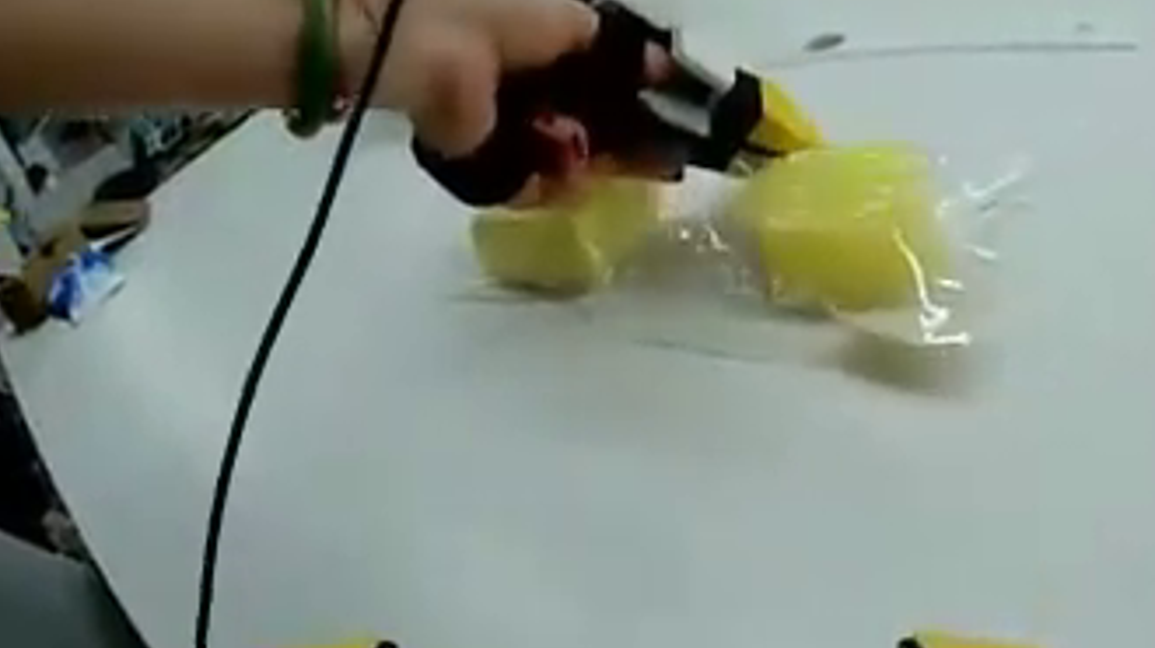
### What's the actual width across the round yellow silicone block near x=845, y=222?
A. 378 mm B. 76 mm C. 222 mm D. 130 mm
B.

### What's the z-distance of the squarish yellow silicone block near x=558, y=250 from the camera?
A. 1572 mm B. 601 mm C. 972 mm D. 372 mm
D.

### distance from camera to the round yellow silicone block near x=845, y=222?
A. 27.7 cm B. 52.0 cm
A.

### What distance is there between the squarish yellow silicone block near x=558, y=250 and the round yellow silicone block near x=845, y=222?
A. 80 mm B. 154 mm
B.

